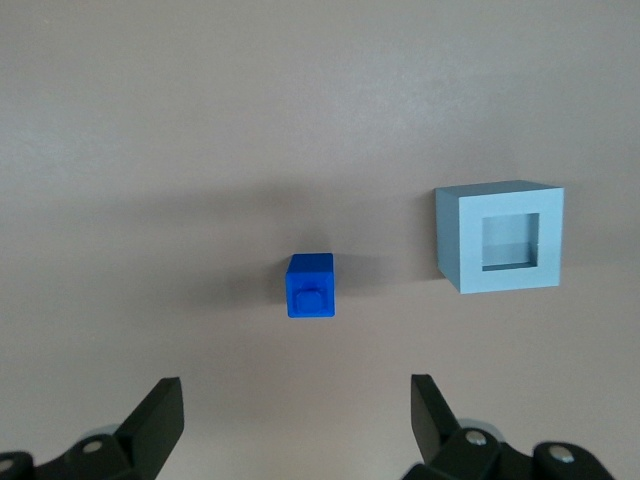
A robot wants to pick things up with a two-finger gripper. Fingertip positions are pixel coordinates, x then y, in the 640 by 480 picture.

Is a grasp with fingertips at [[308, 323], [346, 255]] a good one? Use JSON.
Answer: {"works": true}

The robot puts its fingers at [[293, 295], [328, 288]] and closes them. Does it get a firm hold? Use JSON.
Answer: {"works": false, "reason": "too_narrow"}

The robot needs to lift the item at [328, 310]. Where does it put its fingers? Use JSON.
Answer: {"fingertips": [[277, 286], [345, 285]]}

